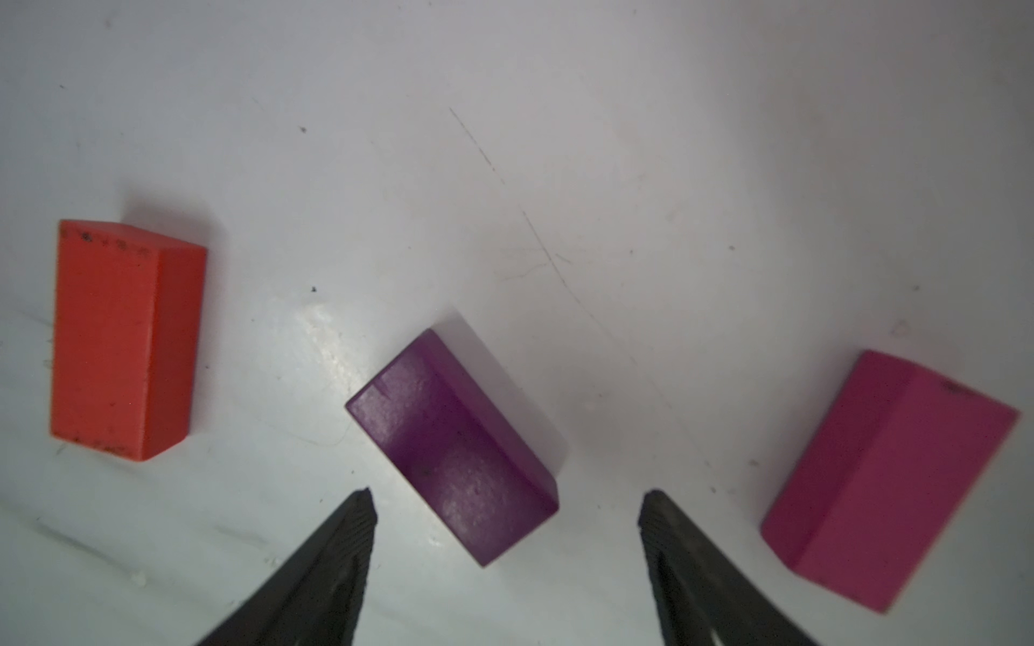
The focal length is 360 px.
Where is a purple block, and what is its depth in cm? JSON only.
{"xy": [448, 442], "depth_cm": 9.8}
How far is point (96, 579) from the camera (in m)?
0.129
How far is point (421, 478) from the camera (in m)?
0.099
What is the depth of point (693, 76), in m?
0.094
